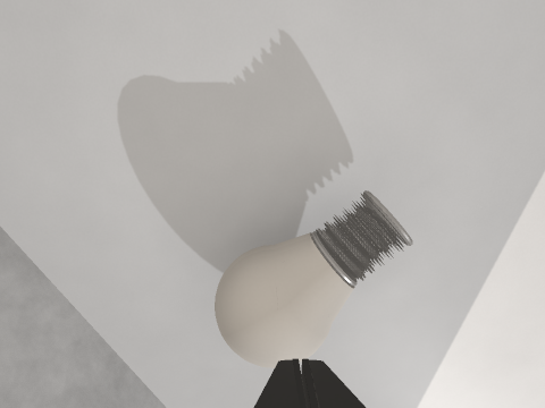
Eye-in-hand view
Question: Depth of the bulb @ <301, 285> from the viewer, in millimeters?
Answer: Around 104 millimeters.

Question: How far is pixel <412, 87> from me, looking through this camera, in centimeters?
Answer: Somewhere near 12.4 centimeters.

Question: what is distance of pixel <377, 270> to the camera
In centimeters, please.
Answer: Pixel <377, 270> sits about 14.7 centimeters away.

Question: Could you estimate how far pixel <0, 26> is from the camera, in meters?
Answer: I'd estimate 0.111 meters.

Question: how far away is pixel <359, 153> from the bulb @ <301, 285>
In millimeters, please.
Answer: Estimated: 60 millimeters.

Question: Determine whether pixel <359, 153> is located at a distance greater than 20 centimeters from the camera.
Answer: No.

